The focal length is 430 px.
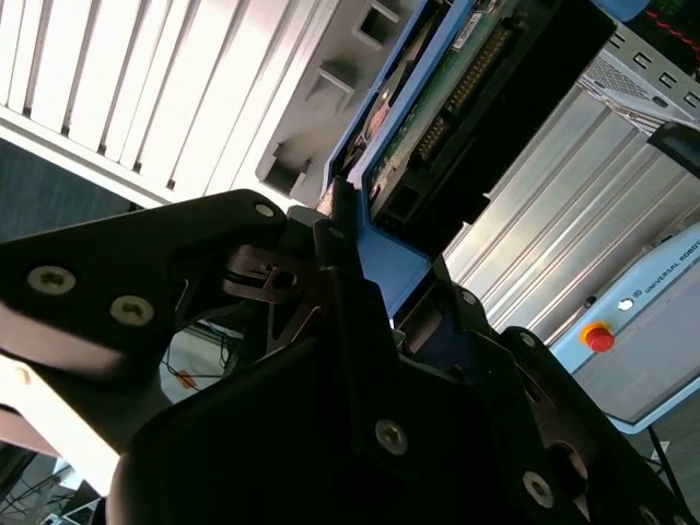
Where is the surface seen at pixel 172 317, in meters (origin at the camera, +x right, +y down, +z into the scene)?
(-0.030, 0.010, 0.073)

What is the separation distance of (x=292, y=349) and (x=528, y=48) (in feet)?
0.31

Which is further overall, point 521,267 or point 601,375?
point 601,375

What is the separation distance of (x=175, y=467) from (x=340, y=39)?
1.373 feet

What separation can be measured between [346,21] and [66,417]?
0.41 m

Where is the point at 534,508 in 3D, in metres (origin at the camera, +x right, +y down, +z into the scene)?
(0.029, 0.039, 0.066)

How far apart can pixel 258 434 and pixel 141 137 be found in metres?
0.47

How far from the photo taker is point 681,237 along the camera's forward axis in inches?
18.02

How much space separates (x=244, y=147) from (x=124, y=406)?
0.43 metres

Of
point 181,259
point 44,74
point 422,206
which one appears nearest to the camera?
point 181,259

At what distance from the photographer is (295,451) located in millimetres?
64

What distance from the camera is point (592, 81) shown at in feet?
1.18

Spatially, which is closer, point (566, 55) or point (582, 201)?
point (566, 55)

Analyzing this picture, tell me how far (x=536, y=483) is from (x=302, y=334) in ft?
0.17

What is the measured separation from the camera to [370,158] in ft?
0.52

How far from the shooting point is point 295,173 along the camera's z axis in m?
0.46

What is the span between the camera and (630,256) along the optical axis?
513 mm

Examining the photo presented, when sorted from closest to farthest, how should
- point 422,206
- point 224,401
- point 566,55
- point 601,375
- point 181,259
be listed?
point 224,401, point 181,259, point 566,55, point 422,206, point 601,375

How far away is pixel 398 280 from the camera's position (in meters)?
0.14

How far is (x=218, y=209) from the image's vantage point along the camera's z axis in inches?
3.97

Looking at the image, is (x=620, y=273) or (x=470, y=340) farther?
(x=620, y=273)

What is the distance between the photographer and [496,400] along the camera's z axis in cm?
8.4

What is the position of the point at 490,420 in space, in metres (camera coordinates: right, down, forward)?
(0.026, 0.030, 0.079)
